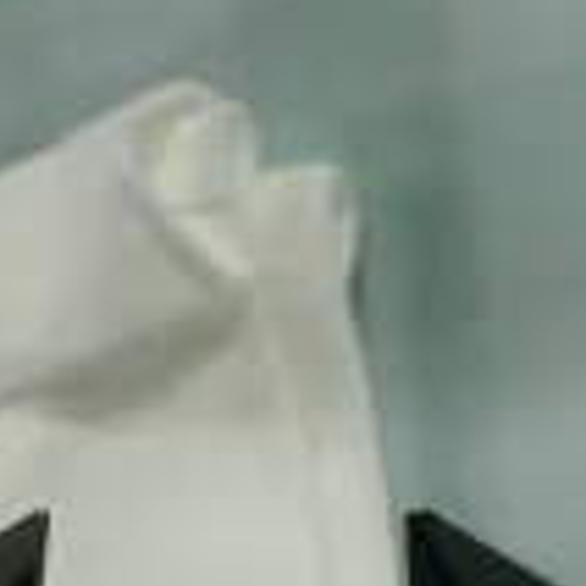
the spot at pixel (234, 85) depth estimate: 0.231 meters
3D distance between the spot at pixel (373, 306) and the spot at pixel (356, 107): 0.035 meters
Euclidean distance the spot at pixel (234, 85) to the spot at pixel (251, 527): 0.080 meters
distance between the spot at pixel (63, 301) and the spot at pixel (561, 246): 0.092 meters
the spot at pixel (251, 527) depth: 0.227 meters
